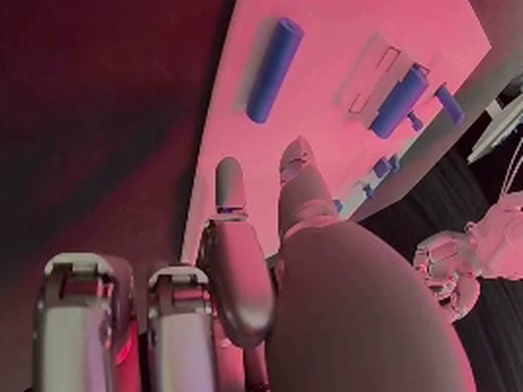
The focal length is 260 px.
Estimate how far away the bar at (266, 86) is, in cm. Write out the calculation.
Physical size ≈ 5.0 cm
Opposite edges: (252, 121), (292, 23)
Size in pixels = sqrt((292 - 252)^2 + (121 - 23)^2) = 106 px
Depth = focal length * physical size / size in pixels = 260 * 5.0 / 106 = 12.3 cm
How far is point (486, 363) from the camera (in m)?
1.379
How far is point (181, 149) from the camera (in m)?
0.156
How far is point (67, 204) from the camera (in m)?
0.126
